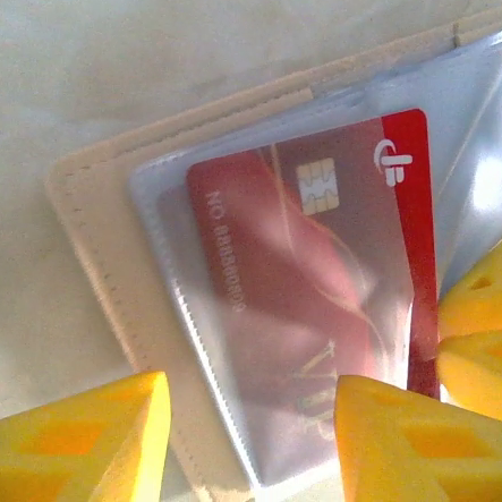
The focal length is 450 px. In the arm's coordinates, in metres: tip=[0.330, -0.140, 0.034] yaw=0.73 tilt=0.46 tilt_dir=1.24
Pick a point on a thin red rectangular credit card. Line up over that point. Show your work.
Thin red rectangular credit card: pixel (315, 223)
Going straight down, the gripper lands at: (230, 367)
Offset right in the picture ≈ 0.017 m
Offset up in the picture ≈ 0.034 m
Picture right, in the arm's axes = (cos(yaw), sin(yaw)) = (cos(0.73), sin(0.73)) = (0.745, 0.667)
Picture up, in the arm's axes = (-sin(yaw), cos(yaw)) = (-0.667, 0.745)
Move = offset right × picture right + offset up × picture up = 0.017 × (0.745, 0.667) + 0.034 × (-0.667, 0.745) = (-0.010, 0.037) m
New position = tip + move = (0.330, -0.140) + (-0.010, 0.037) = (0.320, -0.103) m
Distance to move = √((-0.010)² + 0.037²) = 0.038 m
Already lined up (within 0.02 m)? 0.038 ≥ 0.02, so no
